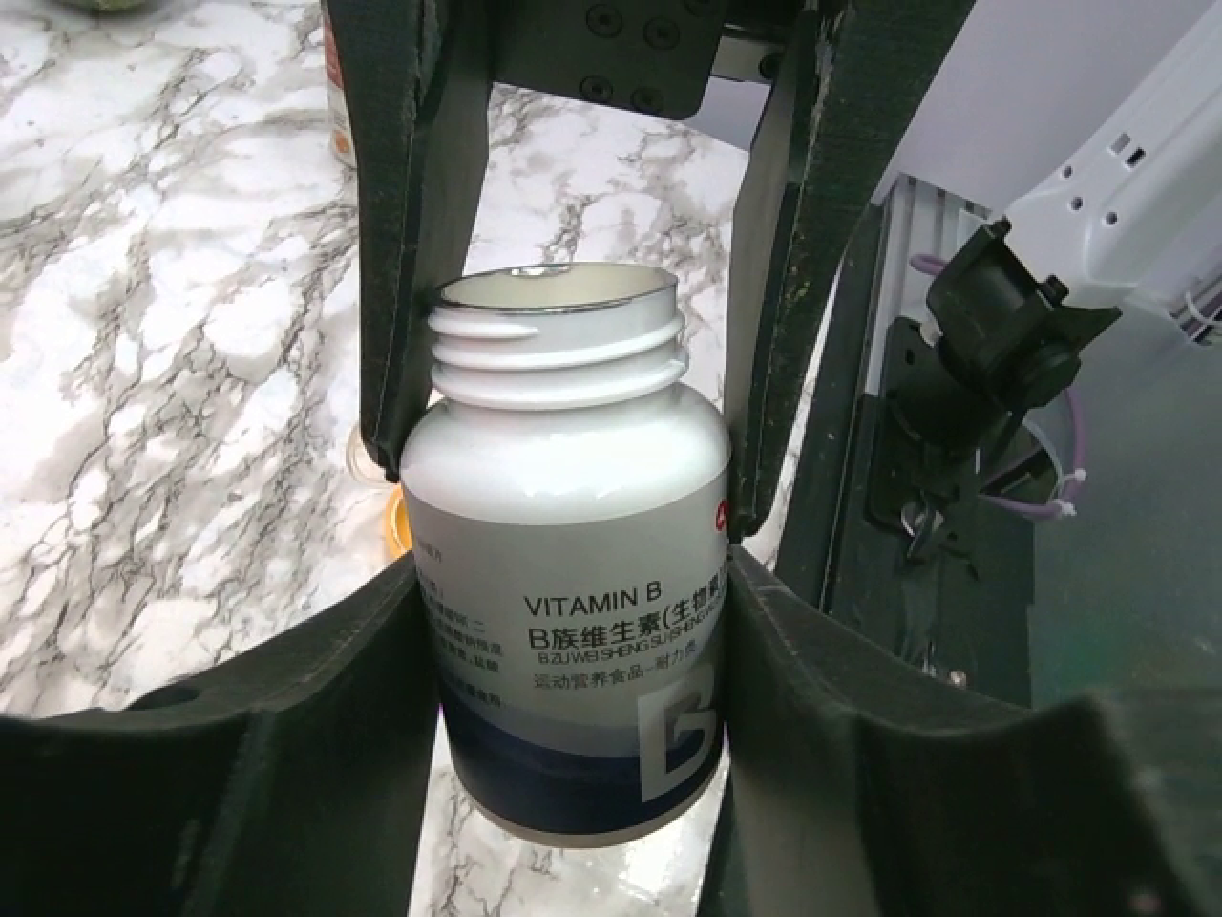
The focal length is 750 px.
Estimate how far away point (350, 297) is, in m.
0.46
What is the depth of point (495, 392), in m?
0.10
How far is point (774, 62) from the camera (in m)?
0.14
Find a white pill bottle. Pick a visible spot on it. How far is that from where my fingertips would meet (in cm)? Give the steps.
Where the fingertips would meet: at (584, 562), depth: about 14.9 cm
White pill bottle: at (566, 467), depth: about 9.5 cm
Forward = object depth - fingertip depth = 9.5 - 14.9 = -5.4 cm
Right of the fingertips: about 0.0 cm
Down from the fingertips: about -1.9 cm
Distance = sqrt(forward^2 + right^2 + down^2) = sqrt((-5.4)^2 + 0.0^2 + (-1.9)^2) = 5.7 cm
